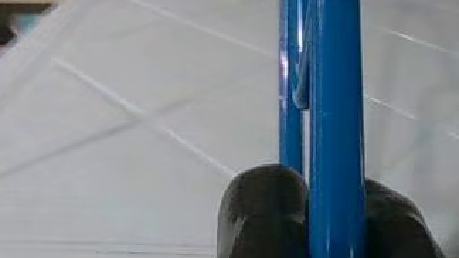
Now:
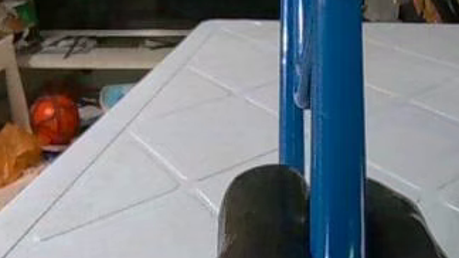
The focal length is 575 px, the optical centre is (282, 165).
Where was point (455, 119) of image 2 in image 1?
out of view
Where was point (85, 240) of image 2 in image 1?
[106, 63]
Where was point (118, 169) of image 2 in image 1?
[111, 24]
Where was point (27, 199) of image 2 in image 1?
[40, 42]
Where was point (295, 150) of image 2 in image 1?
on the gripper
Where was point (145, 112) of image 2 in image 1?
out of view
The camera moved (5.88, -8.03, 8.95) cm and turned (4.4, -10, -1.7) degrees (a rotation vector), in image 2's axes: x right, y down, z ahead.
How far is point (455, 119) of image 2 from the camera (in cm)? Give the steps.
In image 1: out of view, so can't triangulate
Depth ≈ 46.0 cm
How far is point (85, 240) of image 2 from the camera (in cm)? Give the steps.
In image 1: (106, 63)
Lens distortion: small
Corrected for the turn = (106, 63) rotated by (-4.4, 10, 1.7) degrees = (215, 107)
Disparity in y = 107 − 240 = -133 px
Pixels from centre = 107 − 165 = -58 px
Depth = (focal length × move down − pixels from centre × move ahead) ÷ disparity = (575 × (-8.03) − (-58) × 8.95) ÷ (-133) = (-4617.25 − (-519.1)) ÷ (-133) = -4098.15 ÷ (-133) = 30.8 cm
